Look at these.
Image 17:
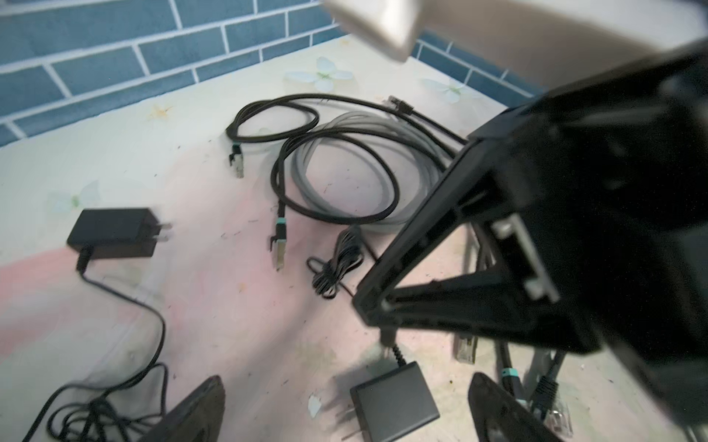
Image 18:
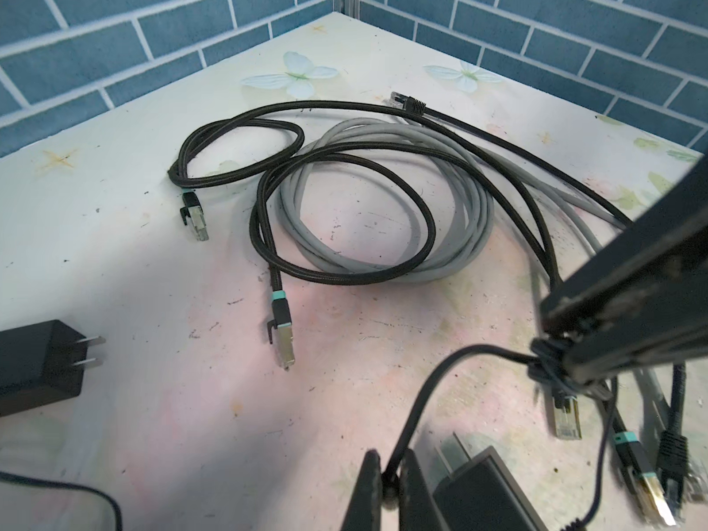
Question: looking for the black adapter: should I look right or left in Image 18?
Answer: Left

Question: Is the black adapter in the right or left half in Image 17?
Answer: Left

